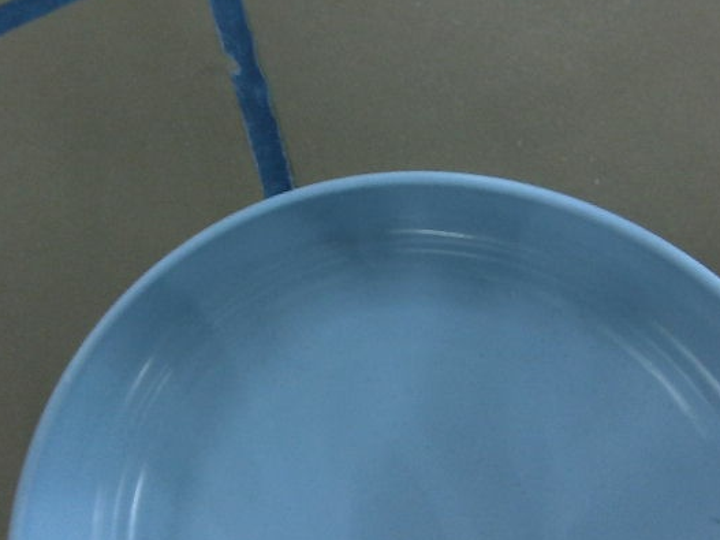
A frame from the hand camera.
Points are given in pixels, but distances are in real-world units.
Query: what is distance between point [298, 167] and point [450, 62]
Reply in plain English.
Result: Just about 51 mm.
Query: So how far away from us is point [298, 167] in this picture? Reply in plain English.
Result: It's 179 mm away.
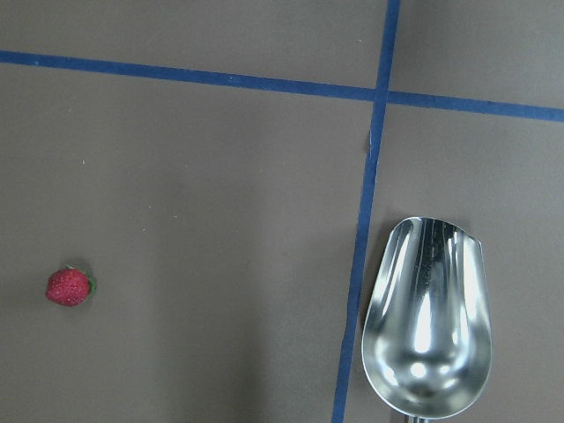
Query: what is distance between point [320, 185] and point [232, 304]
Reply in plain English.
Result: Just about 126 mm.
Query: So how far away from us is point [55, 245] in this picture? Reply in plain English.
Result: It's 351 mm away.
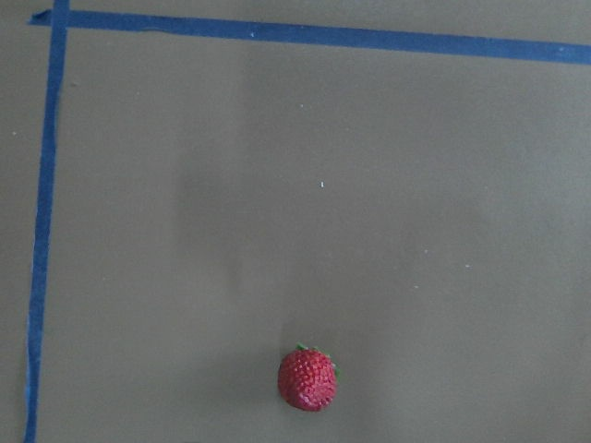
Query: what is distance between point [6, 281] and point [557, 292]
Reply in plain English.
Result: Just about 315 mm.
Query: So how far away from us is point [416, 192] in this picture? Reply in plain English.
Result: It's 232 mm away.
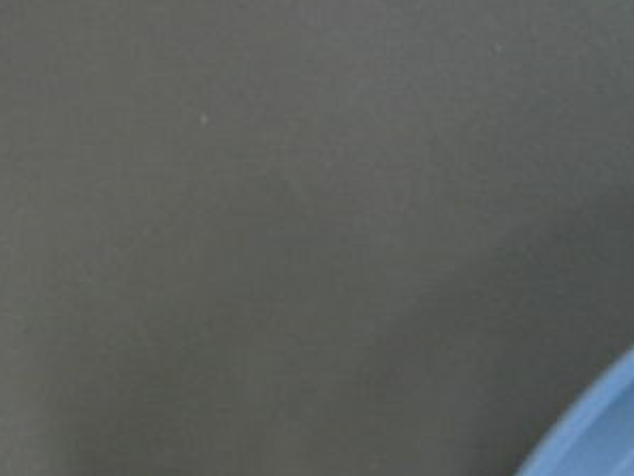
Query: what is distance between point [474, 62] and point [521, 20]
Reply in plain English.
Result: Just about 11 mm.
Query: So how far away from us is point [284, 462] in this picture? Reply in plain English.
Result: It's 167 mm away.
